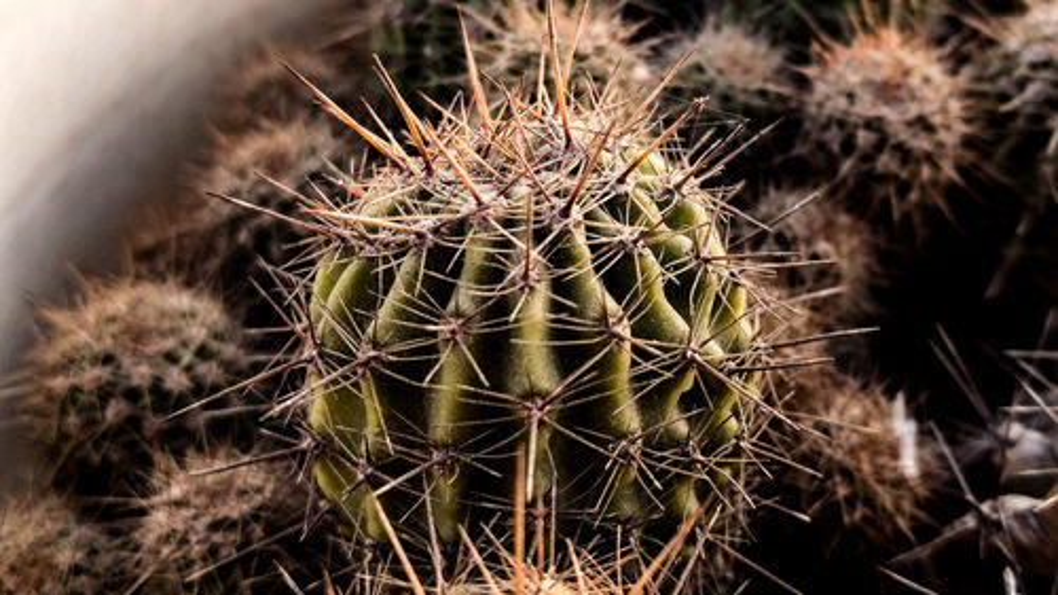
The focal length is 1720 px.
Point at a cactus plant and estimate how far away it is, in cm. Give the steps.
Position in the image: (530, 325)
Endpoints: (314, 405), (737, 257)
Apparent size = √((737 − 314)² + (405 − 257)²) = 448 px
True size ≈ 12.0 cm
Distance = focal length × true size / apparent size = 1720 × 12.0 / 448 = 46.1 cm
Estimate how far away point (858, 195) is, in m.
0.627
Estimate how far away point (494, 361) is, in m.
0.451
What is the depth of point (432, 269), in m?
0.458
